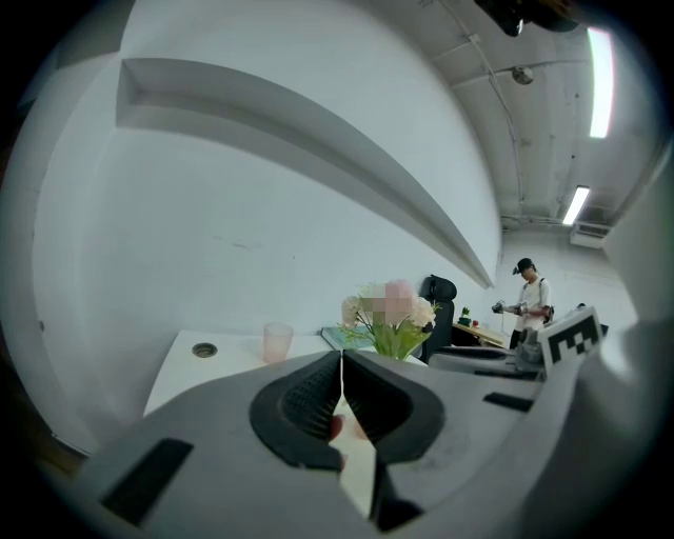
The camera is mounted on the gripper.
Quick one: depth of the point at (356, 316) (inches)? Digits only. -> 10.4
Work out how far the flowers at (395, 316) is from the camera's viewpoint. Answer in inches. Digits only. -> 9.0
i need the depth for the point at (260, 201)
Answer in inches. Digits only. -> 17.6
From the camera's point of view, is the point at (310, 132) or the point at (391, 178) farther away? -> point at (391, 178)
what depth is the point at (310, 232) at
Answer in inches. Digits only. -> 21.7
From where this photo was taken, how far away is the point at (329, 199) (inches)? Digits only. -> 22.4
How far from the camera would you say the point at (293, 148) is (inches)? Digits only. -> 18.3
